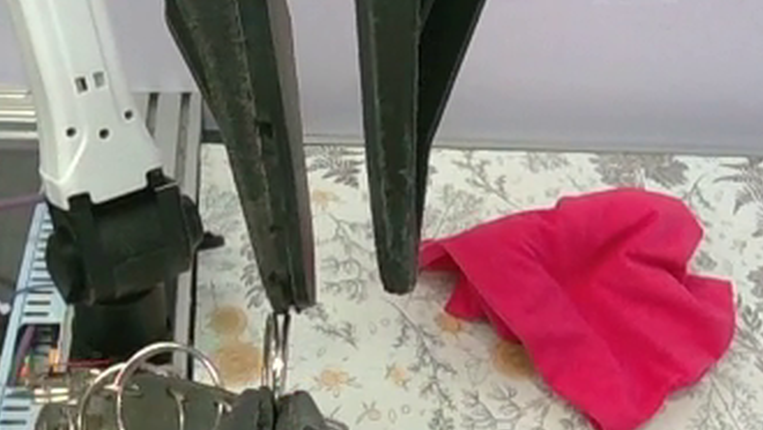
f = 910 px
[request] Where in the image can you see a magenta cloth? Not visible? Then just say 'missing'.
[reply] (588, 299)
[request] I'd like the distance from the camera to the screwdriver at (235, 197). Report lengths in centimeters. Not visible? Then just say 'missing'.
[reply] missing
